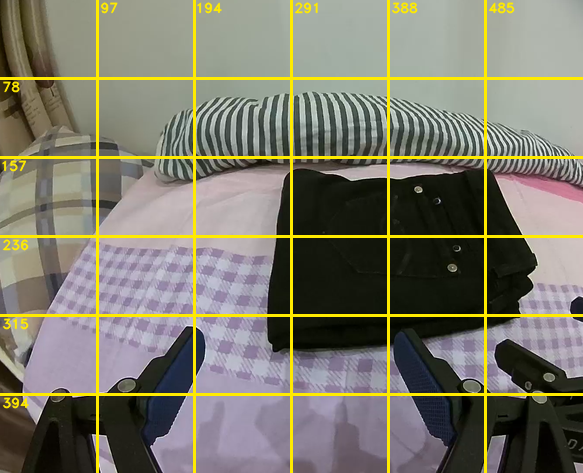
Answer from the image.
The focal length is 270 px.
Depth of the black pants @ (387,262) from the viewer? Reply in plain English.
The z-distance from the camera to the black pants @ (387,262) is 245 mm.
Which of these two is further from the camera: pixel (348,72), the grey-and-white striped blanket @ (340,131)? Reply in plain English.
Comparing how far pixel (348,72) and the grey-and-white striped blanket @ (340,131) are from the camera, the farther is pixel (348,72).
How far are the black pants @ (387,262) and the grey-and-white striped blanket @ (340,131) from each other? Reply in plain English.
The grey-and-white striped blanket @ (340,131) lies at a distance from the black pants @ (387,262) of about 239 mm.
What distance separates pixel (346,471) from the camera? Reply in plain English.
The distance between the lens and pixel (346,471) is 135 mm.
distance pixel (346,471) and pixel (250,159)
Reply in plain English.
Pixel (250,159) lies at a distance from pixel (346,471) of about 431 mm.
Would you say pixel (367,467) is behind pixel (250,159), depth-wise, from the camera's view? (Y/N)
N
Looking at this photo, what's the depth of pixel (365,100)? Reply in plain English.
As far as I can tell, pixel (365,100) is 411 mm from the camera.
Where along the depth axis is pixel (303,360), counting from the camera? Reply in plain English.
The distance from the camera to pixel (303,360) is 208 mm.
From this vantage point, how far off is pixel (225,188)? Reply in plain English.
The camera is separated from pixel (225,188) by 406 mm.
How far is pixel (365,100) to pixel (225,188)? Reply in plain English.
The estimated distance from pixel (225,188) to pixel (365,100) is 278 mm.
